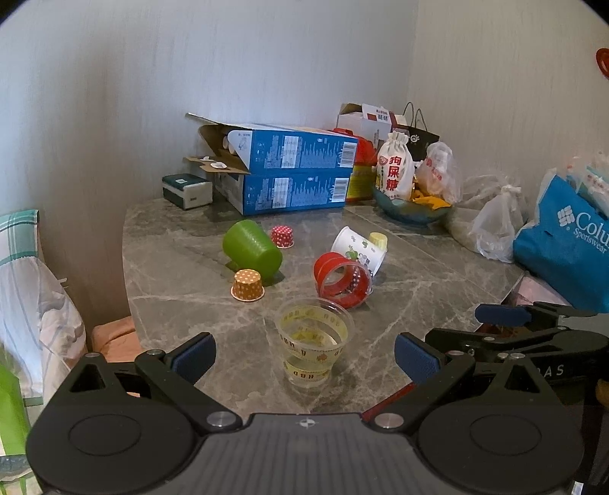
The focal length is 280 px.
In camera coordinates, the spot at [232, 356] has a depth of 12.1 inches.
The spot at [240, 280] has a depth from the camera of 15.3 inches.
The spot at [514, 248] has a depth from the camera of 23.9 inches.
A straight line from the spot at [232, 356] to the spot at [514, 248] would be 28.6 inches long.
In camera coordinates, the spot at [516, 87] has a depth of 25.9 inches.
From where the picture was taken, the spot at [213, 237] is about 21.5 inches away.
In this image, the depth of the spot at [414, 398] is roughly 2.6 inches.
